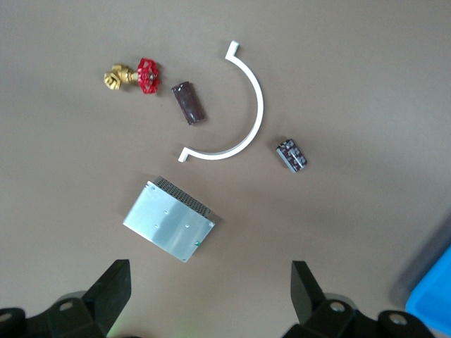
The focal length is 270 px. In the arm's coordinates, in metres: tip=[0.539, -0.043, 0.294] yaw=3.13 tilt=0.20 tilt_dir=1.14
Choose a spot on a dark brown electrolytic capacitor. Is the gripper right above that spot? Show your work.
Dark brown electrolytic capacitor: pixel (184, 91)
Spot straight below the gripper: (236, 160)
Error right in the image ~ -0.076 m
Error up in the image ~ 0.110 m
Image right, in the arm's axes = (cos(yaw), sin(yaw)) = (cos(3.13), sin(3.13)) = (-1.000, 0.012)
Image up, in the arm's axes = (-sin(yaw), cos(yaw)) = (-0.012, -1.000)
Move = error right * image right + error up * image up = -0.076 * (-1.000, 0.012) + 0.110 * (-0.012, -1.000) = (0.075, -0.111) m
Target = tip + move = (0.539, -0.043) + (0.075, -0.111) = (0.614, -0.154) m
Length of the move = sqrt(0.075**2 + (-0.111)**2) = 0.134 m
Lined up (within 0.02 m)? 0.134 >= 0.02, so no
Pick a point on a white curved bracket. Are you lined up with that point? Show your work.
White curved bracket: pixel (230, 56)
Spot straight below the gripper: (236, 160)
Error right in the image ~ -0.006 m
Error up in the image ~ 0.158 m
Image right, in the arm's axes = (cos(yaw), sin(yaw)) = (cos(3.13), sin(3.13)) = (-1.000, 0.012)
Image up, in the arm's axes = (-sin(yaw), cos(yaw)) = (-0.012, -1.000)
Move = error right * image right + error up * image up = -0.006 * (-1.000, 0.012) + 0.158 * (-0.012, -1.000) = (0.004, -0.158) m
Target = tip + move = (0.539, -0.043) + (0.004, -0.158) = (0.543, -0.201) m
Length of the move = sqrt(0.004**2 + (-0.158)**2) = 0.158 m
Lined up (within 0.02 m)? 0.158 >= 0.02, so no
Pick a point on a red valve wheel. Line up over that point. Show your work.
Red valve wheel: pixel (148, 70)
Spot straight below the gripper: (236, 160)
Error right in the image ~ -0.124 m
Error up in the image ~ 0.141 m
Image right, in the arm's axes = (cos(yaw), sin(yaw)) = (cos(3.13), sin(3.13)) = (-1.000, 0.012)
Image up, in the arm's axes = (-sin(yaw), cos(yaw)) = (-0.012, -1.000)
Move = error right * image right + error up * image up = -0.124 * (-1.000, 0.012) + 0.141 * (-0.012, -1.000) = (0.122, -0.142) m
Target = tip + move = (0.539, -0.043) + (0.122, -0.142) = (0.661, -0.185) m
Length of the move = sqrt(0.122**2 + (-0.142)**2) = 0.187 m
Lined up to begin with (within 0.02 m)? 0.187 >= 0.02, so no
